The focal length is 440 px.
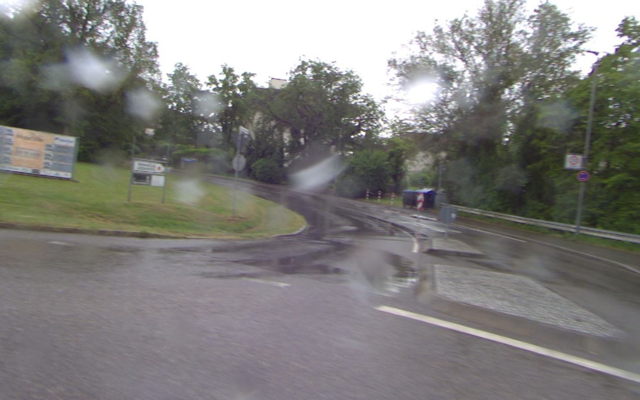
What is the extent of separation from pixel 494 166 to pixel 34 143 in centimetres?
2517

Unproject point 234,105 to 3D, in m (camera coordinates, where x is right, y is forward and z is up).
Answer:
(-13.05, 66.04, 13.84)

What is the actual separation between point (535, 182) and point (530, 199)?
1003mm

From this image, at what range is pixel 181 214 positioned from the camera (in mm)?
14727

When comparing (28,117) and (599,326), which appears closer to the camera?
(599,326)

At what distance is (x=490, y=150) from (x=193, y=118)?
151ft

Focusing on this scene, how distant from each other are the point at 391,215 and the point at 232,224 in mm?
14393

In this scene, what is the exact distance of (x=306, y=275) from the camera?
25.7ft

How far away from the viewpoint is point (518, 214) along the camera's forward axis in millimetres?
27691

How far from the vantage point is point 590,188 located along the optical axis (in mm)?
23859

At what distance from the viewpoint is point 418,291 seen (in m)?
7.13

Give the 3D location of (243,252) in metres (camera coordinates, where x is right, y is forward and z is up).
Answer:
(-1.66, 9.42, -1.10)

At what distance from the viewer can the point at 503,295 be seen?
6.91m

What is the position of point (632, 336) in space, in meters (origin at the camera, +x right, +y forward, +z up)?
(3.83, 5.65, -1.62)

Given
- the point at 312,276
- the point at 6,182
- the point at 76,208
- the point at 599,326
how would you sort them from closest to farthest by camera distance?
the point at 599,326
the point at 312,276
the point at 76,208
the point at 6,182

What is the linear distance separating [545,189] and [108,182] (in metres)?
24.4

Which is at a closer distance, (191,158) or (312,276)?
(312,276)

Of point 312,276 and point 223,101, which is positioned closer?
point 312,276

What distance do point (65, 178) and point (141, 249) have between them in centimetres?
1286

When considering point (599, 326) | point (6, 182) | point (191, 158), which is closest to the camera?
point (599, 326)

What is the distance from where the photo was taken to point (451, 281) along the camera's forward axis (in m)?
7.74

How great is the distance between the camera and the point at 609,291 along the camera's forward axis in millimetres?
9516

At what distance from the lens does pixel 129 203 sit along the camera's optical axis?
13927mm
